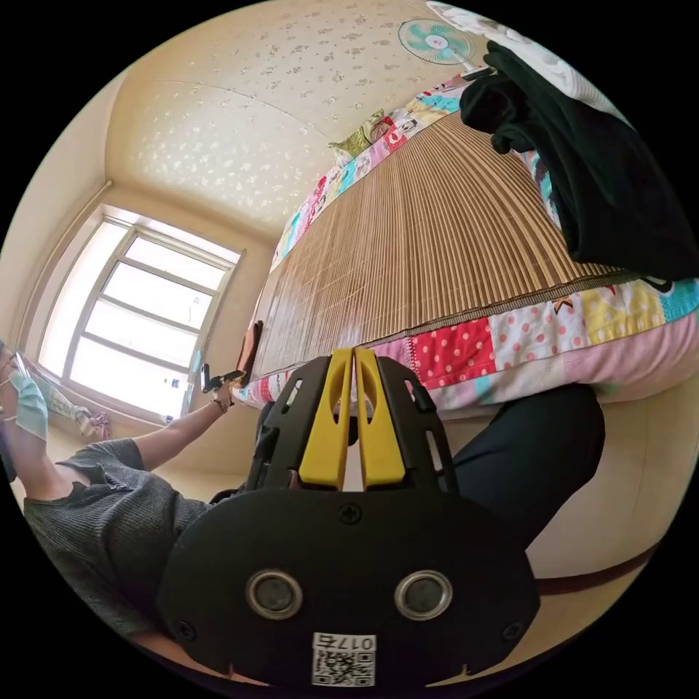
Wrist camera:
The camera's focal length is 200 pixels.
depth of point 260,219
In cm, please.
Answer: roughly 185.1 centimetres
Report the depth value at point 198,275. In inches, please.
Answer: roughly 73.3 inches
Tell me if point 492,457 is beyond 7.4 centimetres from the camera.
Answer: yes
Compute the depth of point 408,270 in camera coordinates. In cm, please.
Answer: roughly 36.2 centimetres
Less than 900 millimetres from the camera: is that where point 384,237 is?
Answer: yes
